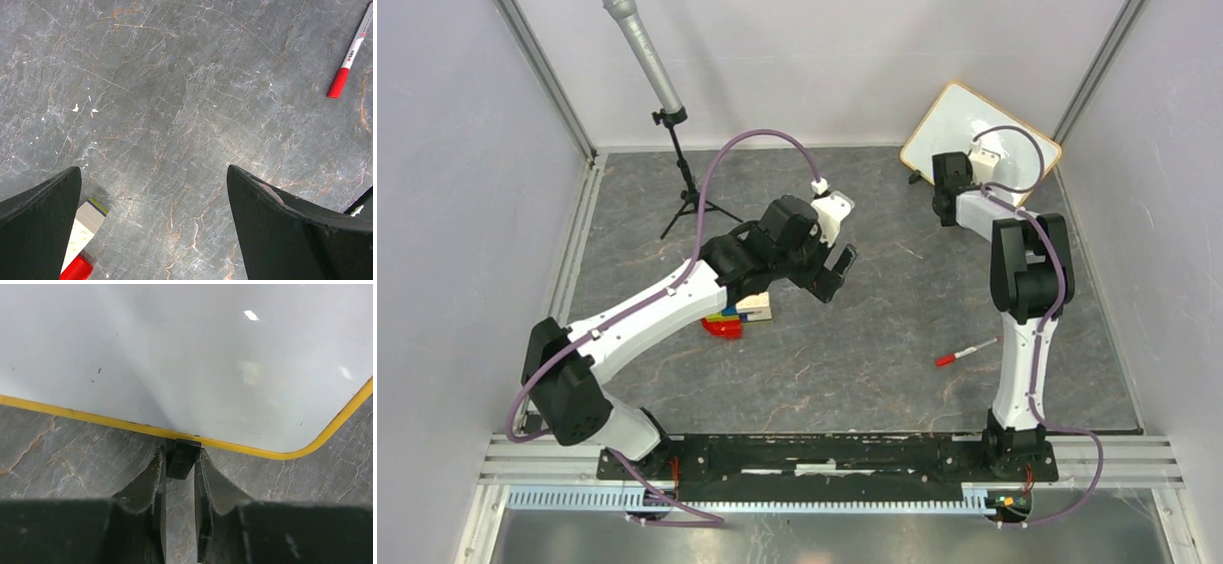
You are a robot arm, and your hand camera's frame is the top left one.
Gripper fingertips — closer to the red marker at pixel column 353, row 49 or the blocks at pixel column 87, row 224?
blocks

